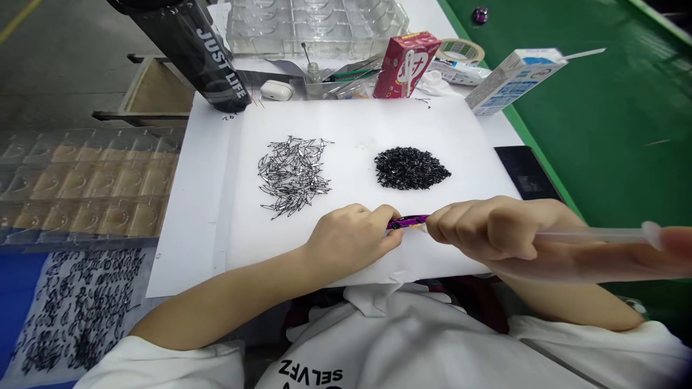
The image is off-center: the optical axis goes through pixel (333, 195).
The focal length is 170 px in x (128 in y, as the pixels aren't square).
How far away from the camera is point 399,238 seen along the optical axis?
7.30 inches

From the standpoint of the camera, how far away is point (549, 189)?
265 millimetres

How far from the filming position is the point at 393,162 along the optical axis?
257 millimetres

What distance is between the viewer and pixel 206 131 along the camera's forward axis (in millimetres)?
296

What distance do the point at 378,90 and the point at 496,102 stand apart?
0.206 meters

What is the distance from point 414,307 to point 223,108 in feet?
1.819

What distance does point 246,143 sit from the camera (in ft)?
0.890

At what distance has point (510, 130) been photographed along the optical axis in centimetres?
32.3

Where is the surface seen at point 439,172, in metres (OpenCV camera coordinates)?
(0.159, -0.045, 0.257)

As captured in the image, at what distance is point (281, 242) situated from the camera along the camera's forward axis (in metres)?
0.217

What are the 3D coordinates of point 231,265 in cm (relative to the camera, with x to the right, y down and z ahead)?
(-12.6, 11.4, 20.9)

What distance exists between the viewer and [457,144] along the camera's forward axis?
281mm

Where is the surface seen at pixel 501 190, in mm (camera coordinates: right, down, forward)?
(250, -10, 254)

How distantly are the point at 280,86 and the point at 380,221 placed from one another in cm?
36.7

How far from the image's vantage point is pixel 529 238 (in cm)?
8.5

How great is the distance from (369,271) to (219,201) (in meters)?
0.250
